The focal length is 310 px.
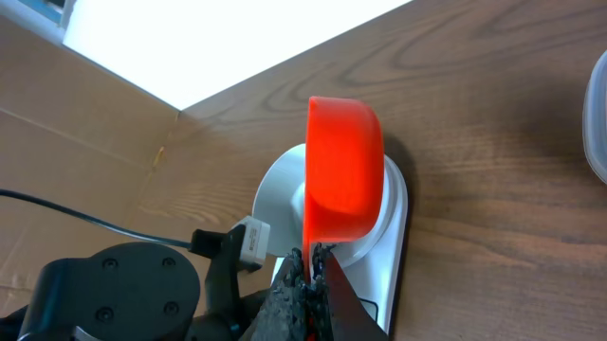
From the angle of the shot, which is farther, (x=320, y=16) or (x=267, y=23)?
(x=267, y=23)

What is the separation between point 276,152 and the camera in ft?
1.680

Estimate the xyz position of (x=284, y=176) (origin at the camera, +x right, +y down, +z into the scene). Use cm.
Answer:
(-1.9, 0.9, 35.2)

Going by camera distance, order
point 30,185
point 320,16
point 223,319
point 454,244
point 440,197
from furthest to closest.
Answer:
1. point 30,185
2. point 320,16
3. point 440,197
4. point 454,244
5. point 223,319

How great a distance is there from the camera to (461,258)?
254 mm

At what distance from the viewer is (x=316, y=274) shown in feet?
0.283

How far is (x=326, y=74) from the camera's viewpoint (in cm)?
50.7

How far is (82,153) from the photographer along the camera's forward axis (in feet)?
2.735

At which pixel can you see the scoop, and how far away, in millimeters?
[343, 170], 91 millimeters

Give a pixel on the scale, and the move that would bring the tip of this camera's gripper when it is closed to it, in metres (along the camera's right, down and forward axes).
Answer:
(395,227), offset (0.088, 0.019, 0.187)

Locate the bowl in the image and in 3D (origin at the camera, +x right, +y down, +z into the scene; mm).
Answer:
(276, 193), at (-28, 28, 353)

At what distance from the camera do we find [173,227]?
67.8 cm

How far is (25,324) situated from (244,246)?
0.484 feet

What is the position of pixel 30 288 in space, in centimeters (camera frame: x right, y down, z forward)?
(-66.0, 29.3, 74.7)

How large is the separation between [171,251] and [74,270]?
4.3 centimetres

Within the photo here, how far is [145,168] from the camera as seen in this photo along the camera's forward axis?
37.01 inches

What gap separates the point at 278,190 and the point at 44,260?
2.535 feet

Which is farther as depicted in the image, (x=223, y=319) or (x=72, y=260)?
(x=223, y=319)

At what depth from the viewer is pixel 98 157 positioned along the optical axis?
2.811ft

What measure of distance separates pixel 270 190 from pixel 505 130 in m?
0.238
